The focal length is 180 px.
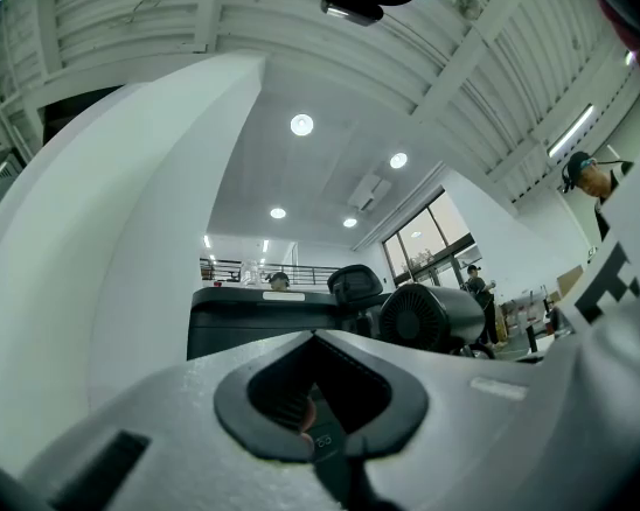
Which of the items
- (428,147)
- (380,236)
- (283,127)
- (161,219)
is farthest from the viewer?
(380,236)

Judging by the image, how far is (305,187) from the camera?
5162 mm

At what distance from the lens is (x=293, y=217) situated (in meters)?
6.107

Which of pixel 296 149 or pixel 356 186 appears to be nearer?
pixel 296 149

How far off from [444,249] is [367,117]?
5.088 metres

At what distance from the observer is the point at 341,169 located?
480.0 cm

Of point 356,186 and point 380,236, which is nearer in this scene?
point 356,186

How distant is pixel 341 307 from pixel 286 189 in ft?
16.412

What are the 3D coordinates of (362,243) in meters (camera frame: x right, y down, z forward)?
(1.787, -0.508, 7.305)

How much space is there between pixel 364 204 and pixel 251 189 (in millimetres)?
3672

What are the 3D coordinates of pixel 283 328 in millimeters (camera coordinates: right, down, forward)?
(-111, 227, 517)

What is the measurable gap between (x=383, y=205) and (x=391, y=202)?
1.033ft

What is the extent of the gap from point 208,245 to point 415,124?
21.882ft

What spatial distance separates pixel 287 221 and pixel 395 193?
3896 millimetres

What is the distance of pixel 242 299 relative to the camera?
44.2 cm

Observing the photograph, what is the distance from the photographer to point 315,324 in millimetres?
585

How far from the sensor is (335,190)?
5426 millimetres

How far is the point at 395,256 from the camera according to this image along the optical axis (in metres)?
6.698

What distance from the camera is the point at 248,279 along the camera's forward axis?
1.665 ft

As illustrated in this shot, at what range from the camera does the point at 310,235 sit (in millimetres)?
7081

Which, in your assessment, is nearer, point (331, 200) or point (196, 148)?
point (196, 148)

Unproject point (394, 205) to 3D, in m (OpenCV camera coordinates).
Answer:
(2.693, -1.771, 6.029)

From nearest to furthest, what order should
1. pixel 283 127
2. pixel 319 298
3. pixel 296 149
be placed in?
pixel 319 298 < pixel 283 127 < pixel 296 149
